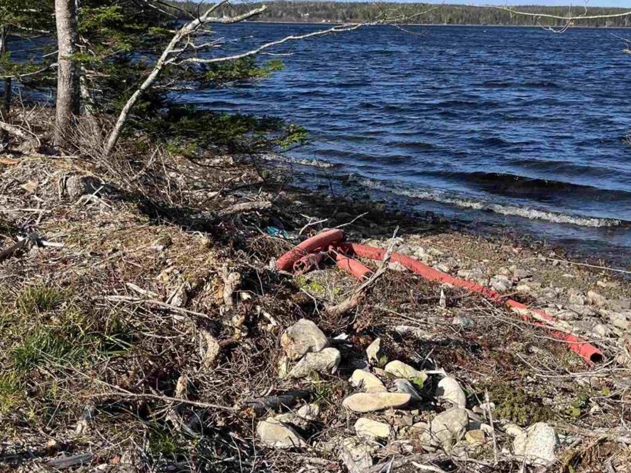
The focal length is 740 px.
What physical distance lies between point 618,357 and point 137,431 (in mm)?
3221

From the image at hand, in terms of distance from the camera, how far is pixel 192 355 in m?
4.37

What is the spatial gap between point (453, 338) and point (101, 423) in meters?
2.67

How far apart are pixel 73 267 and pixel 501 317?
128 inches

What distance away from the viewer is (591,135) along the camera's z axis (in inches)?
782

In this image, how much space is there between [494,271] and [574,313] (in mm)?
1574

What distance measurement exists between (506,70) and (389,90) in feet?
45.2

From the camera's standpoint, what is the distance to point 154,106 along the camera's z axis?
9471mm

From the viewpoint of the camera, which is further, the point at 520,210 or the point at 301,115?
the point at 301,115

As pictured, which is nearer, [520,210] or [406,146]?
[520,210]

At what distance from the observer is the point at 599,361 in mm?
5488

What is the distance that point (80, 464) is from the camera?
11.0 ft

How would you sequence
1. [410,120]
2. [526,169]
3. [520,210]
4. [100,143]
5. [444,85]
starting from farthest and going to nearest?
[444,85]
[410,120]
[526,169]
[520,210]
[100,143]

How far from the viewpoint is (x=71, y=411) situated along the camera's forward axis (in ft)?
12.1

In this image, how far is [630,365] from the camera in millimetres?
5041

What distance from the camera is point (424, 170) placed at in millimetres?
16392

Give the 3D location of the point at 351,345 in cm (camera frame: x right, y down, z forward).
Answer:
(22, 67, 476)

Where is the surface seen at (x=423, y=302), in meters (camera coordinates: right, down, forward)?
(0.88, 0.52, 6.14)

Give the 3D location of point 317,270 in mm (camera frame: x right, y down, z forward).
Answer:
(19, 272, 6285)

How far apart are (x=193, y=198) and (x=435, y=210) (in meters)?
6.74

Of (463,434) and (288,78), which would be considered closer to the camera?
(463,434)

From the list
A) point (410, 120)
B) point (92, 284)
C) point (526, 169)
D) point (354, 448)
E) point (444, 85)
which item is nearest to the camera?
point (354, 448)

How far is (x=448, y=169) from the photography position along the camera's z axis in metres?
16.4
